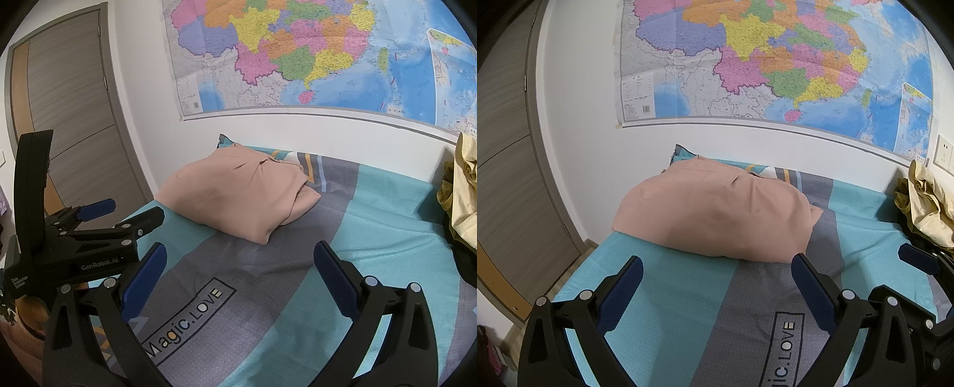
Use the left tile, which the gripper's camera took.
how much farther is point [109, 69] compared to point [206, 296]
Give it in millimetres.
Around 640 mm
depth from camera for point [161, 309]
Give it in millimetres.
Around 180 mm
Which of point [232, 126] or point [266, 177] is the shorter distance from the camera?
Point [266, 177]
Compute the norm of the vector from point [161, 309] to point [266, 177]. Give it in millimetres.
Around 263 mm
Find the distance between point [287, 73] and point [109, 69]. Give it in millimetres.
Around 1328 mm
Tell me the distance from the viewpoint to point [117, 146]. Give it in millimetres.
Around 1095 mm
